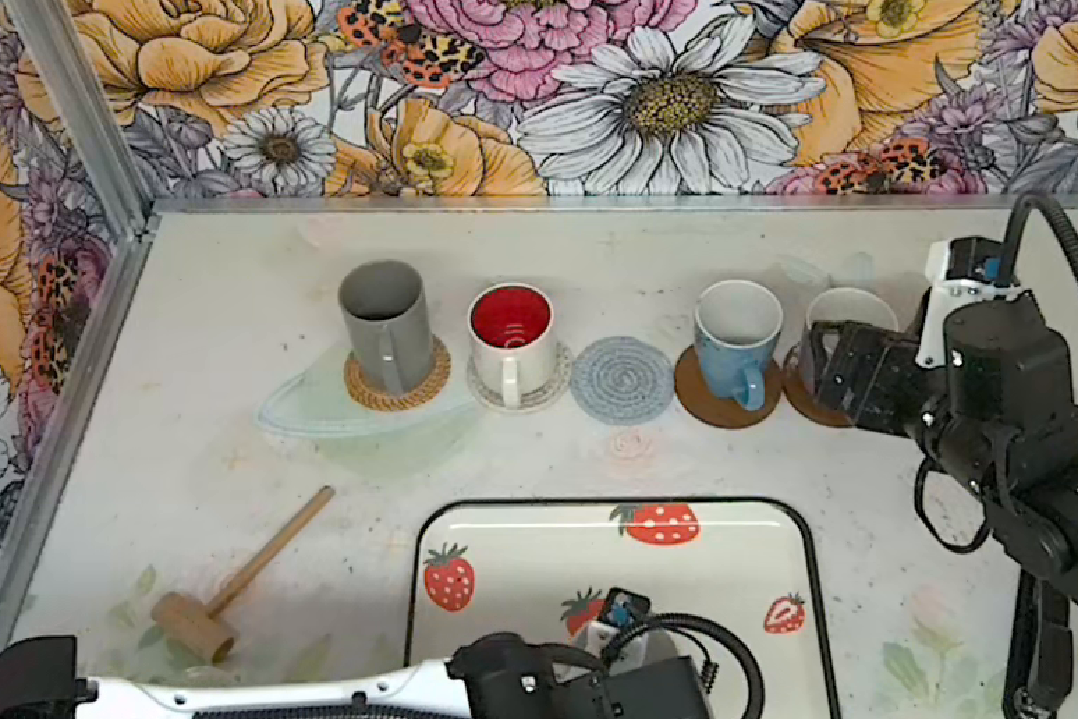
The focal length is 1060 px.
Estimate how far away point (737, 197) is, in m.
1.301
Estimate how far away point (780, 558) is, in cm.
94.8
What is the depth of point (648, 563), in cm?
95.0
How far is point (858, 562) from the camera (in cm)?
95.7
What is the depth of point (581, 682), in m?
0.596
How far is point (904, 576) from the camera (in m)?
0.943
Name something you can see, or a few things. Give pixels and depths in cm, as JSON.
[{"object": "blue grey fabric coaster", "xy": [620, 379], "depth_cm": 107.9}]
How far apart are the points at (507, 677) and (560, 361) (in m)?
0.557
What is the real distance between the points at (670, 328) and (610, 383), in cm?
10.5
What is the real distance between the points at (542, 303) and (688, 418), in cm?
18.6
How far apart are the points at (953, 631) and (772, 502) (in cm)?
18.8
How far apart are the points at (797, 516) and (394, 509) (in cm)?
37.4
